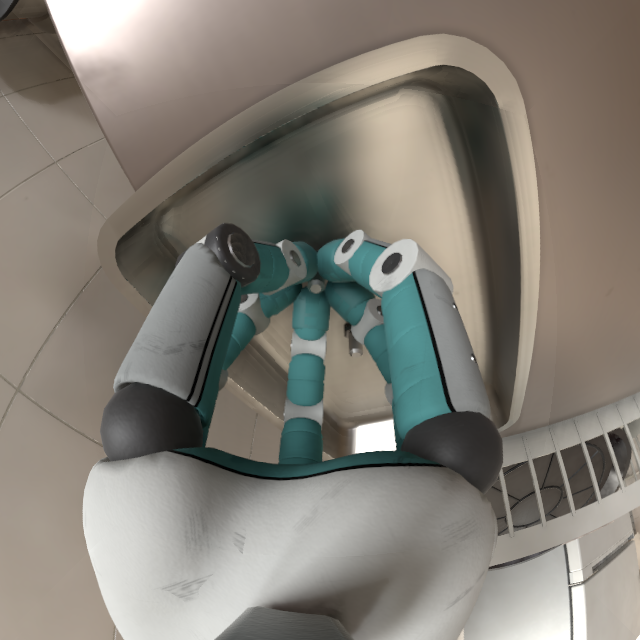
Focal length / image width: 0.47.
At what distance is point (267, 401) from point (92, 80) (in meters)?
0.21

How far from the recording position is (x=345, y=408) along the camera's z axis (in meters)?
0.26

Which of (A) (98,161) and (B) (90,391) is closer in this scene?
(B) (90,391)

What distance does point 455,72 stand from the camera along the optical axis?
0.205 feet

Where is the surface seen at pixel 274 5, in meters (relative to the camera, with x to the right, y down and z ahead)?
(-0.017, -0.119, 0.068)

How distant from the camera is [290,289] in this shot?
0.444 feet

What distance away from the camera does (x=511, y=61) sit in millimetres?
74

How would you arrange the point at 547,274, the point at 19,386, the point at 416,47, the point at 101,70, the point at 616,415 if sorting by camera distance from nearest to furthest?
the point at 416,47 → the point at 101,70 → the point at 547,274 → the point at 19,386 → the point at 616,415

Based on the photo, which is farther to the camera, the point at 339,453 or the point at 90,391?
the point at 90,391

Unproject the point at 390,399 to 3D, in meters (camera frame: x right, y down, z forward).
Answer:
(0.029, 0.033, 0.119)

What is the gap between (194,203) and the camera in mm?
130

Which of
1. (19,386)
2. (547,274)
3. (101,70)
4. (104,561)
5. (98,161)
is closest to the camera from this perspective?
(104,561)

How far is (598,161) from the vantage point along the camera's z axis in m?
0.10

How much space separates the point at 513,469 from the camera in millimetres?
355

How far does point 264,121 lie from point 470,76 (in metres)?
0.06

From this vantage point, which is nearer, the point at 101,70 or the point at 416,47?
the point at 416,47

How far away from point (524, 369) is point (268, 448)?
1.690ft

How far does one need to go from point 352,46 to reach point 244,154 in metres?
0.06

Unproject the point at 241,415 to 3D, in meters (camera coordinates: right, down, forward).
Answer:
(-0.146, 0.178, 0.530)

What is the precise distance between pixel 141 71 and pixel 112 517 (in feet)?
0.50

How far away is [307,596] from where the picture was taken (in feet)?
0.08

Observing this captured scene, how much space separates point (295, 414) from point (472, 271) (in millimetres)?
120

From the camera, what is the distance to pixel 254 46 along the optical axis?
0.08m
